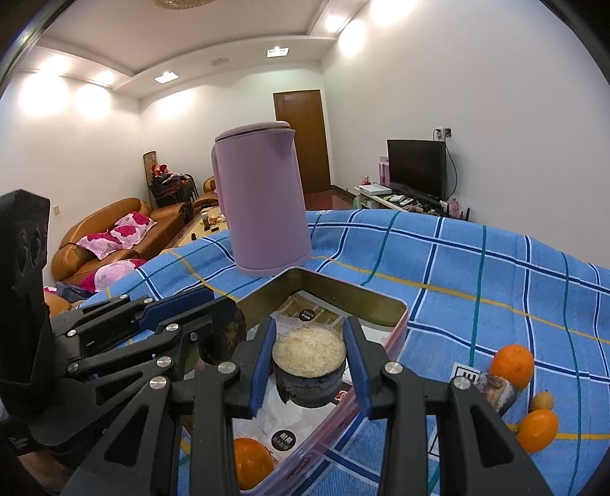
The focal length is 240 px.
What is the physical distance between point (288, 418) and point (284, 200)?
276mm

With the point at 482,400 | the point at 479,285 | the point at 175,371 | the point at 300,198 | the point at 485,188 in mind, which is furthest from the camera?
the point at 485,188

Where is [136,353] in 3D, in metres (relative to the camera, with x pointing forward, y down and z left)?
(0.080, 0.041, 0.078)

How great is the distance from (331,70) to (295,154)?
161.51 inches

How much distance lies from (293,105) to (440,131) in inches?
127.63

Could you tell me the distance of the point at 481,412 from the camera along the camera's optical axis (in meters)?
0.047

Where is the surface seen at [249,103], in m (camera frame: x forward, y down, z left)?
(3.462, -2.906, 1.069)

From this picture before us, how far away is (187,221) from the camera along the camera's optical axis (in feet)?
10.216

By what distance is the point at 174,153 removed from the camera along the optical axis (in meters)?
3.522

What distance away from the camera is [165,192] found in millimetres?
3329

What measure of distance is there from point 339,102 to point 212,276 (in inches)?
150.04

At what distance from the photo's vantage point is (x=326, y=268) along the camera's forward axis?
0.360 metres

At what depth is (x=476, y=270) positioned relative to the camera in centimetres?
26.4

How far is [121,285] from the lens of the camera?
1.070 feet

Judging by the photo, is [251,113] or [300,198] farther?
[251,113]

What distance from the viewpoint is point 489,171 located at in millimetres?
1073

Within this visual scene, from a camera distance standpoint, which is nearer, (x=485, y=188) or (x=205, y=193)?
(x=485, y=188)
